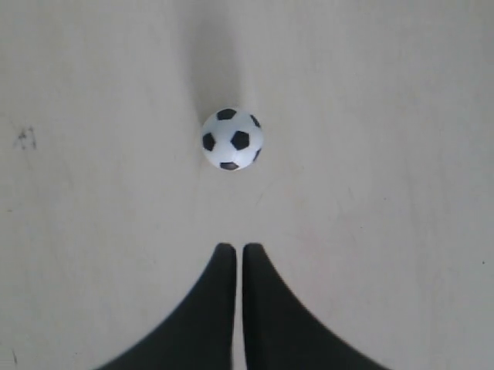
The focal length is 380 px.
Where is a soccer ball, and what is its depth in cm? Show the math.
Location: (232, 132)
Opposite edges: (233, 109), (233, 170)
Apparent span = 170 - 109 = 61 px
Physical span ≈ 3.3 cm
Depth = focal length * physical span / apparent span = 380 * 3.3 / 61 = 20.6 cm
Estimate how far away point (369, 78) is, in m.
0.258
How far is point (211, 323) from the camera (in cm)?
7.4
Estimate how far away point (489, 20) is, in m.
0.287
